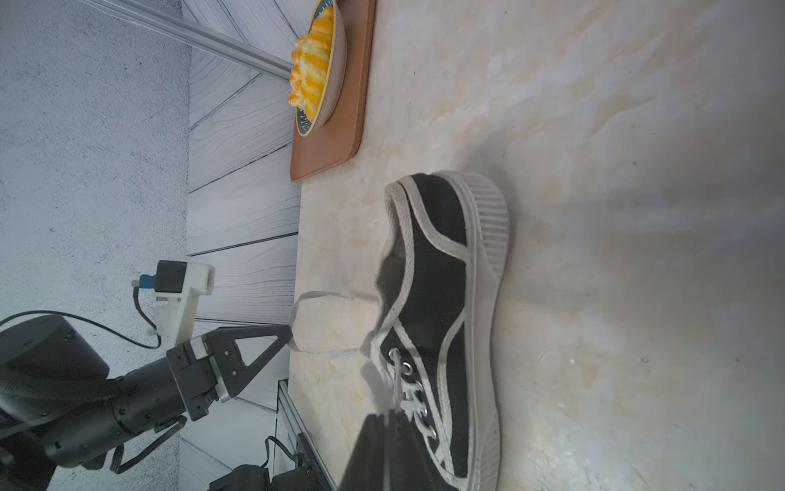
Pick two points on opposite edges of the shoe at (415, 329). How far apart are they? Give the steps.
Actual size ≈ 7.8 cm
Opposite edges: (375, 328), (490, 332)
Size in pixels = √((490 − 375)² + (332 − 328)²) = 115 px
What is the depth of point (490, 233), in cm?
17.3
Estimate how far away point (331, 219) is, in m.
0.47
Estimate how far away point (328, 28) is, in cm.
40.1
